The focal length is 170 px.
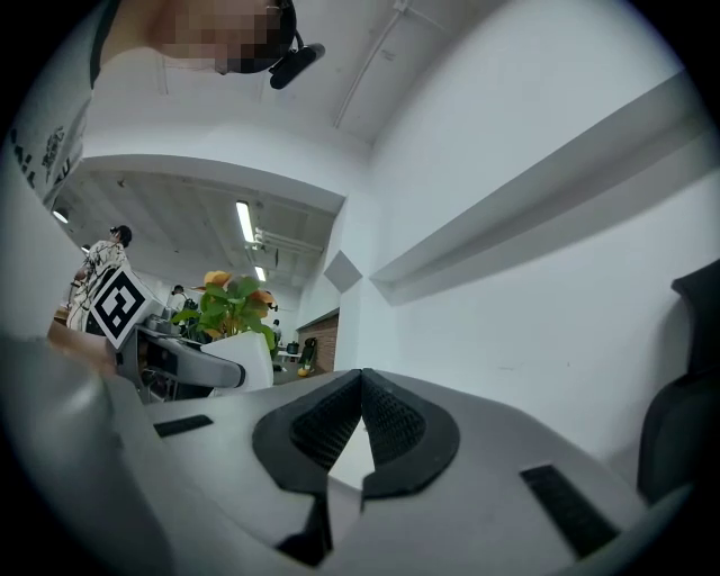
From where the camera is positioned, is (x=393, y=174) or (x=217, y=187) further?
(x=217, y=187)

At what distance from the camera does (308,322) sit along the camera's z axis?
311.8cm

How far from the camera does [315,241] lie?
3.49 metres

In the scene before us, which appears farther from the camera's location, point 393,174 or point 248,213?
point 248,213

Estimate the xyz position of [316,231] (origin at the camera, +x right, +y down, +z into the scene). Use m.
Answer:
(-0.875, -1.109, 3.178)

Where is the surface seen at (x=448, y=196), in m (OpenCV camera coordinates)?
(0.293, -0.309, 0.497)

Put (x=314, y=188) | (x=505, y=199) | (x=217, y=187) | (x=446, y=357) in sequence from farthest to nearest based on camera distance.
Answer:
(x=217, y=187)
(x=314, y=188)
(x=446, y=357)
(x=505, y=199)

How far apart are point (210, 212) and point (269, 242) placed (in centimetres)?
191.8

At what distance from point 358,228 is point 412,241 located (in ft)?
1.59

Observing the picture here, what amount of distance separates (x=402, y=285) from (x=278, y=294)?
6.28 metres

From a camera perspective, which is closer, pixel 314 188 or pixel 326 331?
pixel 314 188

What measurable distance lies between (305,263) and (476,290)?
4.40 metres

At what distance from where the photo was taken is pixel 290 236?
3.60 metres

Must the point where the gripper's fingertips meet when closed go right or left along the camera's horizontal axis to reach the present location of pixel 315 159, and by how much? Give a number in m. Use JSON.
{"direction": "left", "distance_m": 0.368}

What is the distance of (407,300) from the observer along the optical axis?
85.5 centimetres

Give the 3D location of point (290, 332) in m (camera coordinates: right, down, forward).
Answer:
(-2.689, 1.706, 6.096)

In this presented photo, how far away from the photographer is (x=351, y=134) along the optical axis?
1.46 m

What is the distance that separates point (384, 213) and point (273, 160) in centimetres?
93.8

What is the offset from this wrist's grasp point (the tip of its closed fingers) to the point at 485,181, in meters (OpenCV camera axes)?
(0.353, -0.350, 0.260)

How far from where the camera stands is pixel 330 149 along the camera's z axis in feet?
4.20

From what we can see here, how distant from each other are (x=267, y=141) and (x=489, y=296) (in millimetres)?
1784

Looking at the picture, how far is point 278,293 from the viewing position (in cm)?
618.3

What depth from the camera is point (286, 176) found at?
1.02 m

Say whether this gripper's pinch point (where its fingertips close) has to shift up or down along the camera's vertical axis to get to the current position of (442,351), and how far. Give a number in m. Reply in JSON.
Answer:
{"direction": "down", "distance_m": 0.191}

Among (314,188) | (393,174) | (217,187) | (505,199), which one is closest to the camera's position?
(505,199)

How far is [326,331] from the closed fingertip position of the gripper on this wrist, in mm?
2322

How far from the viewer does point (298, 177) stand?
1.06 metres
